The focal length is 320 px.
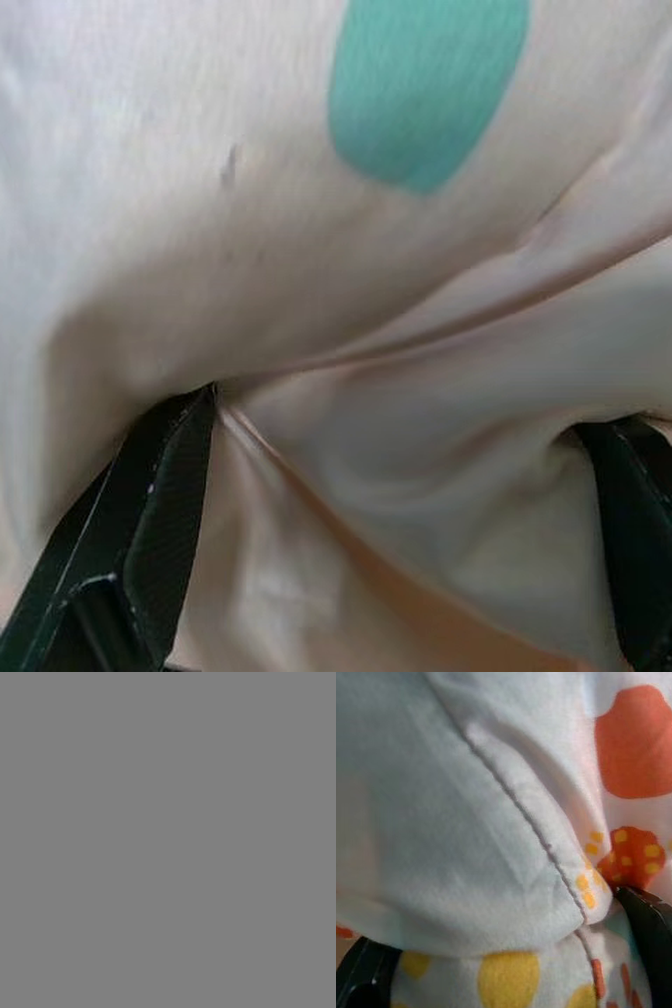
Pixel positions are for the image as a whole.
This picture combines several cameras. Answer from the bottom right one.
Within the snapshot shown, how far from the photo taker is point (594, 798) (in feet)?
0.25

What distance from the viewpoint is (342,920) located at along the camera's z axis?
6.8 cm

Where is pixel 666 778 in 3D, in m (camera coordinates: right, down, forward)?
(0.041, -0.016, 0.080)

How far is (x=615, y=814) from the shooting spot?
87mm

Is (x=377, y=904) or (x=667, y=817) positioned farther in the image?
(x=667, y=817)

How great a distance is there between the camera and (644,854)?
92 mm

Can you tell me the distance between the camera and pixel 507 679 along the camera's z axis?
0.199ft

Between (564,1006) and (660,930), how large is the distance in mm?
32

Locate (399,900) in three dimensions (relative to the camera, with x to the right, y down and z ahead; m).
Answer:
(-0.021, 0.012, 0.062)

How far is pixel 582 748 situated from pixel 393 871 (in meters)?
0.05

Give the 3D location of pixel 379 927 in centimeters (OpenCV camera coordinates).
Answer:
(-2.6, 1.8, 6.5)

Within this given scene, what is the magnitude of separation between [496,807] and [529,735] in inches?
0.62

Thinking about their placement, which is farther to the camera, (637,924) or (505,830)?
(637,924)

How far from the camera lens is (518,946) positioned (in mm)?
63

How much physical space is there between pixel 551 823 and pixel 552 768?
0.037 ft

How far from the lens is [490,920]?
60mm

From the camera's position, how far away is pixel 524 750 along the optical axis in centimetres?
6.2

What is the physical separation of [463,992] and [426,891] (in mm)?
21

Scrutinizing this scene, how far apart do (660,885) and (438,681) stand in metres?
0.08

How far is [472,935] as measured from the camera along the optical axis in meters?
0.06
